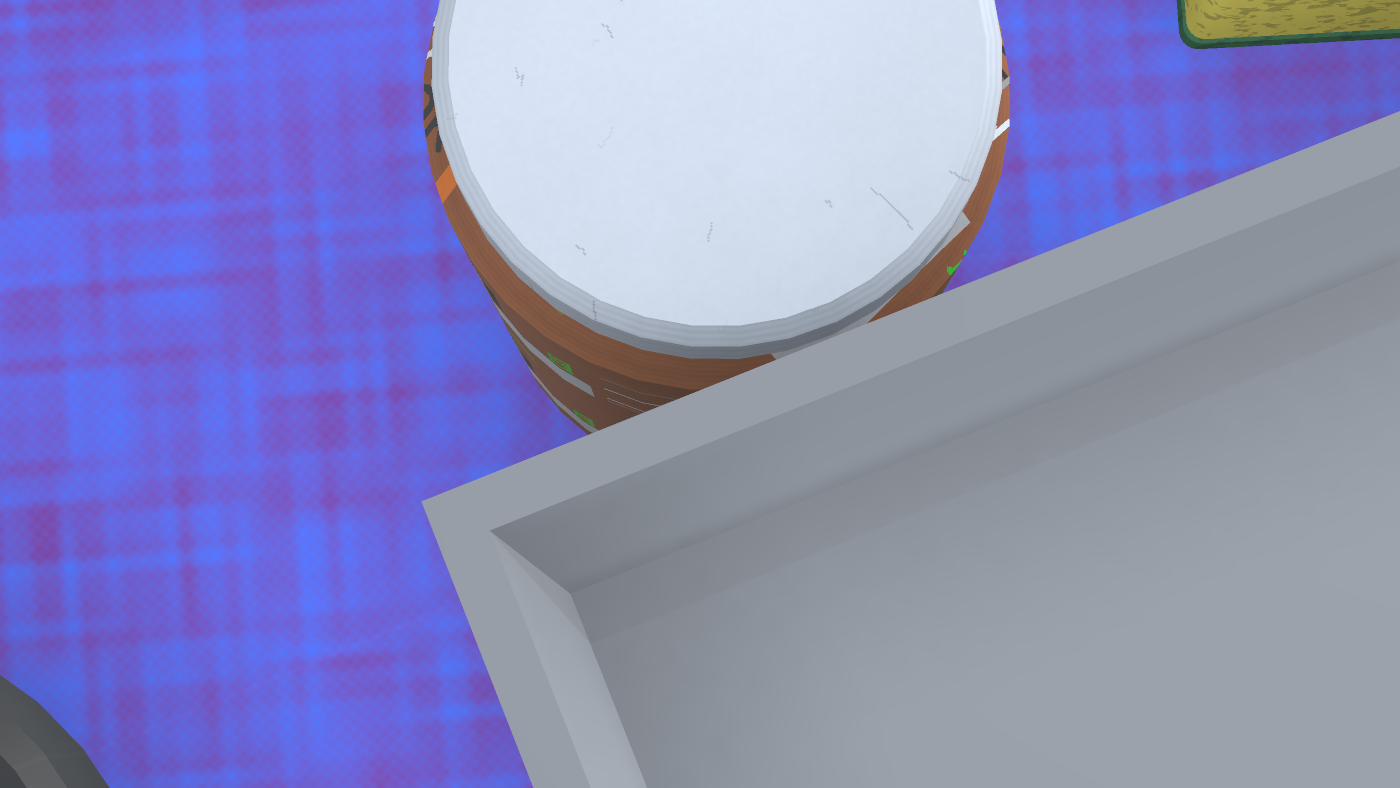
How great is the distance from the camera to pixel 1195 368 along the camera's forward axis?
1.483 feet

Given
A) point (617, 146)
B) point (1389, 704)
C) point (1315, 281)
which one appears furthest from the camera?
point (1389, 704)

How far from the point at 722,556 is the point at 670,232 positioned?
5.87 inches

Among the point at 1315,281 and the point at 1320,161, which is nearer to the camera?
the point at 1320,161

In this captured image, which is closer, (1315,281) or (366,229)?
(1315,281)

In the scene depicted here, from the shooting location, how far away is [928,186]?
12.07 inches

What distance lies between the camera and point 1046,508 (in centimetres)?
45.0

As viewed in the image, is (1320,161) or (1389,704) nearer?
(1320,161)

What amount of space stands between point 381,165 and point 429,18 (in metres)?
0.025

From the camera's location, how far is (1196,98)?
1.508ft

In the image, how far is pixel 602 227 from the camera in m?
0.306

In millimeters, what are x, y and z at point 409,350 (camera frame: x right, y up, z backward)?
(-46, 7, -456)

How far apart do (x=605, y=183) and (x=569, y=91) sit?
0.035 ft

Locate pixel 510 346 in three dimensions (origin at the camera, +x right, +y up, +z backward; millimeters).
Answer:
(-30, 8, -456)

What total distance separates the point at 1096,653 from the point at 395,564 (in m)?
0.111

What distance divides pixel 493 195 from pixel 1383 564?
198mm

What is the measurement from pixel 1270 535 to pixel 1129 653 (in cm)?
2.9

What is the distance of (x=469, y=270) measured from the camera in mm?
457

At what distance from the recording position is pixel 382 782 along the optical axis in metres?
0.448

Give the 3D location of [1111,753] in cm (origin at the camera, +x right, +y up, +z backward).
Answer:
(6.4, -5.6, -44.6)

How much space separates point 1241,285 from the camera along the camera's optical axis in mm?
364

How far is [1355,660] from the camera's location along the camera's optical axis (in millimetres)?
447

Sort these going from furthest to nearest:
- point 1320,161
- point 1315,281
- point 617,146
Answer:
point 1315,281
point 617,146
point 1320,161
